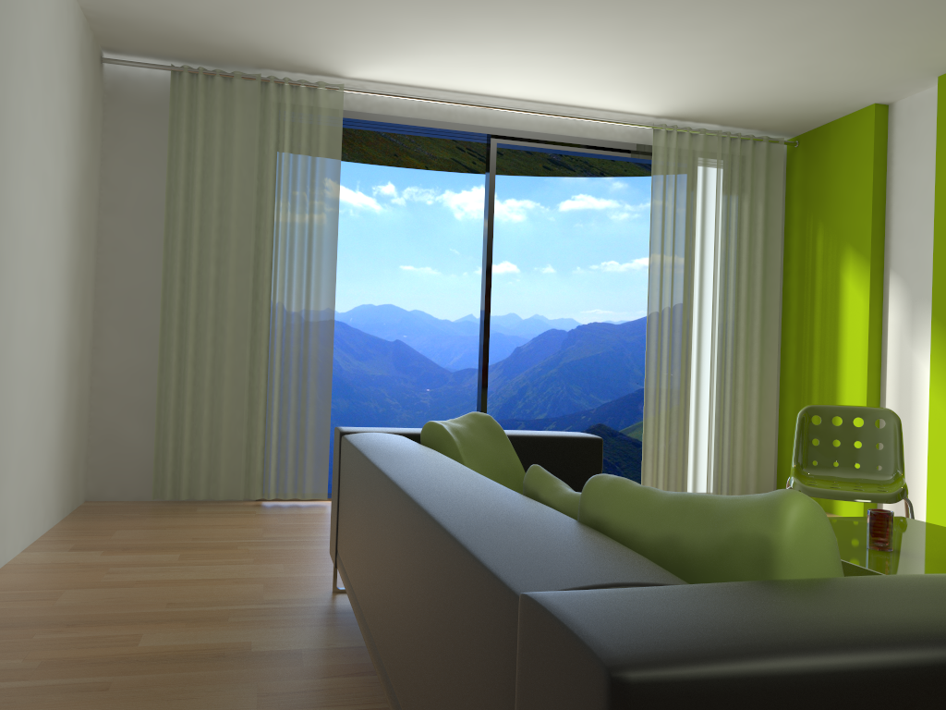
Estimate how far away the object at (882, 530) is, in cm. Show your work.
Opposite edges: (880, 508), (879, 551)
Physical size ≈ 13.3 cm
Apparent size = √((880 - 879)² + (551 - 508)²) = 43 px
Focal length ≈ 820 px
Distance from the camera = focal length × physical size / apparent size = 820 × 13.3 / 43 = 253.6 cm
